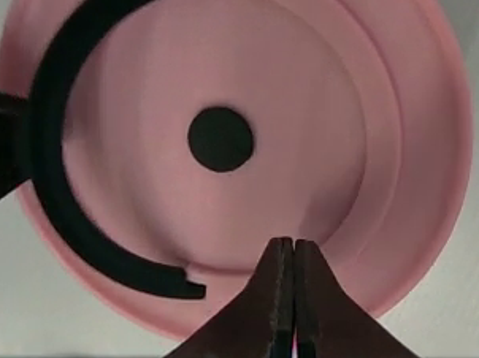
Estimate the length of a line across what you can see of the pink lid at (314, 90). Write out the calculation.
Real size ≈ 9.9 cm
Edges: (67, 119), (464, 74)
Size in pixels = √((464 - 67)² + (119 - 74)²) = 400 px
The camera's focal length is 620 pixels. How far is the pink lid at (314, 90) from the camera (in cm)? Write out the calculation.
Depth = focal length · real size / size in pixels = 620 · 9.9 / 400 = 15.3 cm
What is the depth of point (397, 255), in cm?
15.7
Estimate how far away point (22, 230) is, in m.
0.26
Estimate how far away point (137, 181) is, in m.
0.16
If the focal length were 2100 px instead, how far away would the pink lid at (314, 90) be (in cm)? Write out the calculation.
Depth = focal length · real size / size in pixels = 2100 · 9.9 / 400 = 52.0 cm
